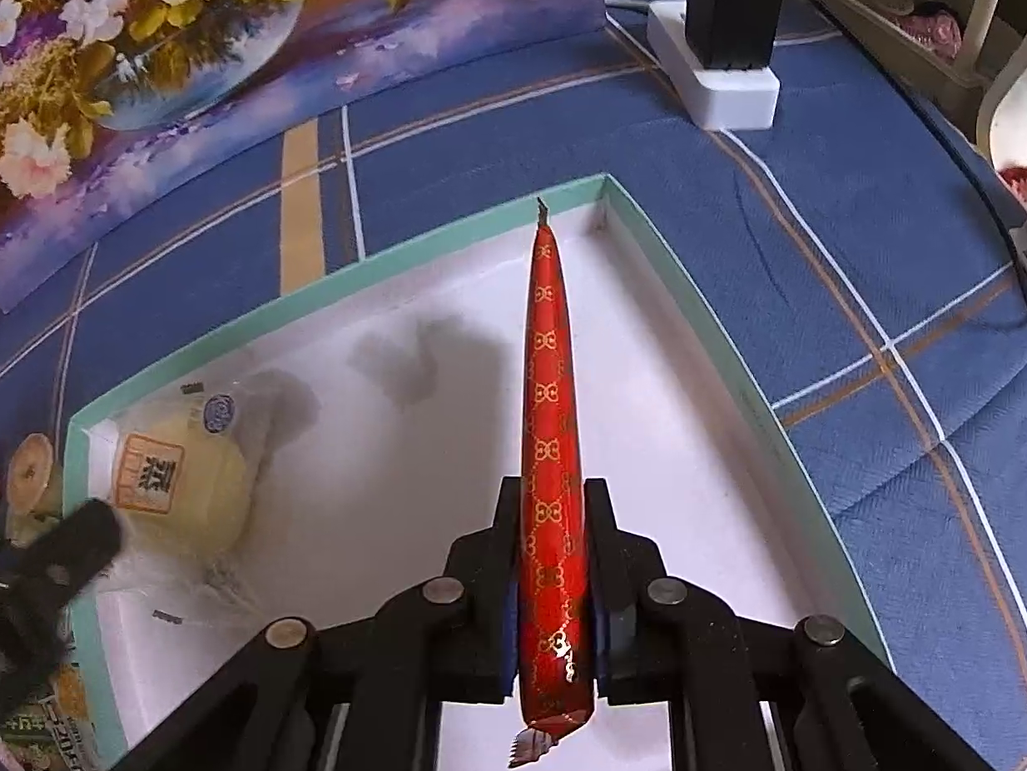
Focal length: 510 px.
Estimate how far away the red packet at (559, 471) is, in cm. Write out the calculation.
Actual span: about 1.1 cm
Opposite edges: (521, 473), (581, 470)
Apparent span = sqrt((581 - 521)^2 + (473 - 470)^2) = 60 px
Distance from the camera = focal length * actual span / apparent span = 510 * 1.1 / 60 = 9.3 cm
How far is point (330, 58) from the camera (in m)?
0.271
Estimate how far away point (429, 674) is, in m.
0.060
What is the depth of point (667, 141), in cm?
24.8
